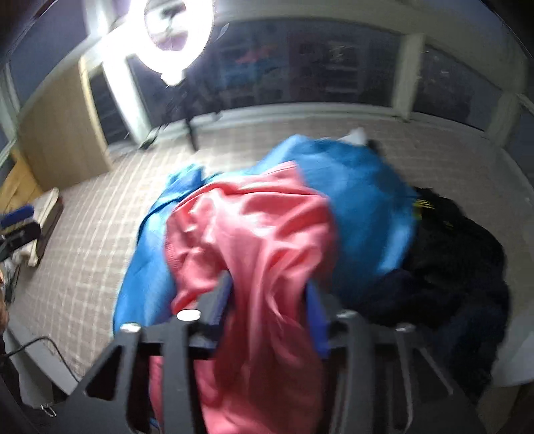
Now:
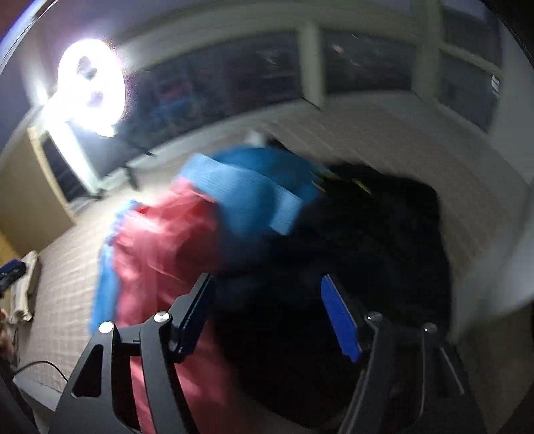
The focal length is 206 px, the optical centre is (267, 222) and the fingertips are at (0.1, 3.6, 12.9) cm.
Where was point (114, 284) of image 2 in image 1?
[161, 274]
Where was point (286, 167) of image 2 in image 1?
[389, 181]
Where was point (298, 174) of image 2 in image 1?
[400, 193]
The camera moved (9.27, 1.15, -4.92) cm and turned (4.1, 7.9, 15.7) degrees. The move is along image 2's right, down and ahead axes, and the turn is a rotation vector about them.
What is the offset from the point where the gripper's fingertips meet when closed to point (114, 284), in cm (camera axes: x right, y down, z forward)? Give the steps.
Match in image 1: (161, 274)
Lens distortion: too large to triangulate
Depth ≈ 20.3 cm
Right of the camera ≈ -19.7 cm
Down from the camera ≈ 8.0 cm
Offset = (right, down, depth) - fingertips = (-19.7, 8.0, 20.3) - (0.1, 3.6, 12.9) = (-19.8, 4.4, 7.4) cm
Would closing now pinch that exact spot? no
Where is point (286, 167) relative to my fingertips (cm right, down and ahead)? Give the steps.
Match in image 1: (389, 181)
Lens distortion: too large to triangulate
Depth ≈ 34.3 cm
Right of the camera ≈ 3.2 cm
Down from the camera ≈ -9.4 cm
Offset = (right, down, depth) - fingertips = (3.2, -9.4, 34.3) - (0.1, 3.6, 12.9) = (3.1, -13.0, 21.4) cm
Would closing now pinch that exact spot? no
